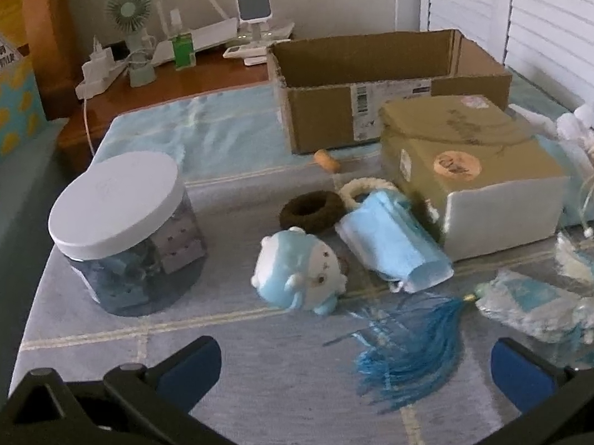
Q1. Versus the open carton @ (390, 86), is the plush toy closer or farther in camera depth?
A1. Closer

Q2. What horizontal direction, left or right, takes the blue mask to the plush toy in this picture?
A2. Left

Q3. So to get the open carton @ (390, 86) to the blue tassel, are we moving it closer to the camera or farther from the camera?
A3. Closer

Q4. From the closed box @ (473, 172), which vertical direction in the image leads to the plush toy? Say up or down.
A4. Down

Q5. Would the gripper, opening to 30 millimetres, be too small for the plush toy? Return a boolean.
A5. True

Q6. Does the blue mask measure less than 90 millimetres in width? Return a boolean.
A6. True

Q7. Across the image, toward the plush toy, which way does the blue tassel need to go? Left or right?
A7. Left

